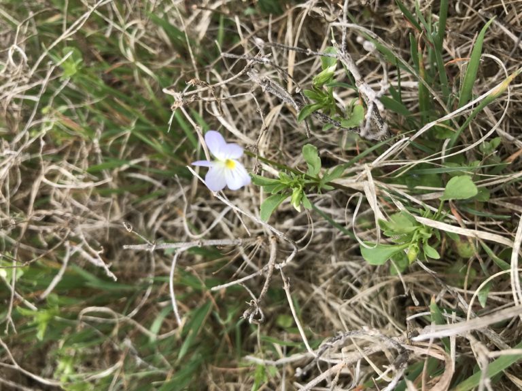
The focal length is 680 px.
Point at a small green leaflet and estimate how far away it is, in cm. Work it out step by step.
Position in the image: (380, 252)
Opposite edges: (362, 256), (408, 245)
Apparent span = sqrt((408 - 362)**2 + (256 - 245)**2) = 47 px
Real span ~ 1.1 cm
Distance = focal length * real span / apparent span = 680 * 1.1 / 47 = 15.9 cm
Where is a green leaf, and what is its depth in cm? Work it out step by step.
Position in the image: (472, 68)
Opposite edges: (461, 106), (490, 19)
Apparent span = sqrt((490 - 461)**2 + (106 - 19)**2) = 92 px
Real span ~ 2.2 cm
Distance = focal length * real span / apparent span = 680 * 2.2 / 92 = 16.3 cm
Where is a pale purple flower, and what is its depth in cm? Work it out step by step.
Position in the image: (223, 164)
Opposite edges: (211, 130), (233, 189)
Apparent span = sqrt((233 - 211)**2 + (189 - 130)**2) = 63 px
Real span ~ 1.5 cm
Distance = focal length * real span / apparent span = 680 * 1.5 / 63 = 16.2 cm
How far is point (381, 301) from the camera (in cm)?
19.1
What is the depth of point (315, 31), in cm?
20.3
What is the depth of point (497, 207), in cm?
18.0
